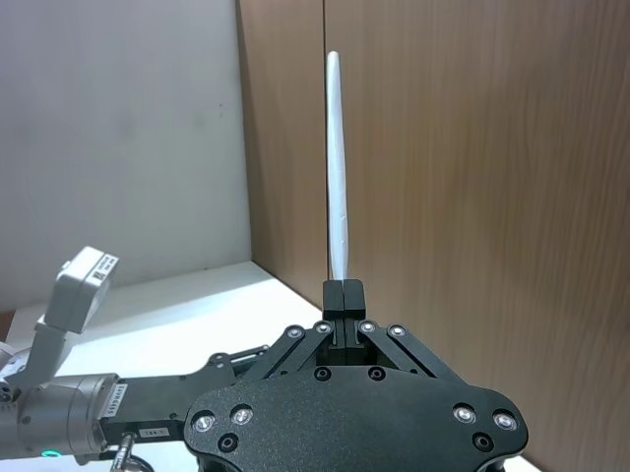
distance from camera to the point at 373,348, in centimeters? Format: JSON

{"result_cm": 14.7}

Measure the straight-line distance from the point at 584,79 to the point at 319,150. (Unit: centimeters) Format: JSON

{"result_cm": 39.1}

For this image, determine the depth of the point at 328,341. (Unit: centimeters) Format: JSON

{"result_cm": 14.9}

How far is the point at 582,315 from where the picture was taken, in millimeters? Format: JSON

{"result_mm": 325}

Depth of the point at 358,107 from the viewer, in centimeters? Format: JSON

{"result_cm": 52.9}

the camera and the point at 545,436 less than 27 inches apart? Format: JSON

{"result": true}

